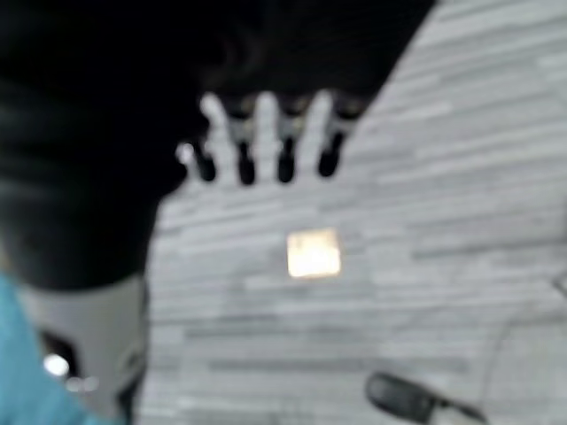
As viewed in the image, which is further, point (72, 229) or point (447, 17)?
point (447, 17)

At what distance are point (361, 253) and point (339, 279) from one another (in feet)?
0.232

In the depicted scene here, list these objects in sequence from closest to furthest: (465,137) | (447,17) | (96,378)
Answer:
(96,378), (465,137), (447,17)

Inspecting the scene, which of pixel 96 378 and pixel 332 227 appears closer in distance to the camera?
pixel 96 378

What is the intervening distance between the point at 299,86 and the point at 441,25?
0.921 m

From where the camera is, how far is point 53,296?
104 millimetres

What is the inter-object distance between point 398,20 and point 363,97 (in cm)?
2.3

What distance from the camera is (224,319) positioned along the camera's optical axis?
64.2 centimetres

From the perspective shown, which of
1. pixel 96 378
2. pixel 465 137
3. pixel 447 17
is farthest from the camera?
pixel 447 17

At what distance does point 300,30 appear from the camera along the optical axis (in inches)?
2.52

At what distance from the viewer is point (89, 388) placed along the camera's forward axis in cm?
13.6

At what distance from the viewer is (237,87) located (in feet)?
0.268

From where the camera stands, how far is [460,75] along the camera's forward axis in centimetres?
65.4

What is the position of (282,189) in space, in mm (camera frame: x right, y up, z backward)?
(31, 93, -714)

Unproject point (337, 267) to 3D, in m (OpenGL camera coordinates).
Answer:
(0.142, -0.089, -0.594)

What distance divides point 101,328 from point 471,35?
37.34 inches

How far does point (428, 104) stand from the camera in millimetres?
655

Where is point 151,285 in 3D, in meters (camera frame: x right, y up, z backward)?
(-0.322, -0.161, -0.758)

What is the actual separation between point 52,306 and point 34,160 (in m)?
0.071

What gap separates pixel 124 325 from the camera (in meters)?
0.129

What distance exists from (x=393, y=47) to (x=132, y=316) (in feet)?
0.463

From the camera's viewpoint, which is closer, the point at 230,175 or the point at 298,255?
the point at 298,255

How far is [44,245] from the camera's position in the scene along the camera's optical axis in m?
0.079
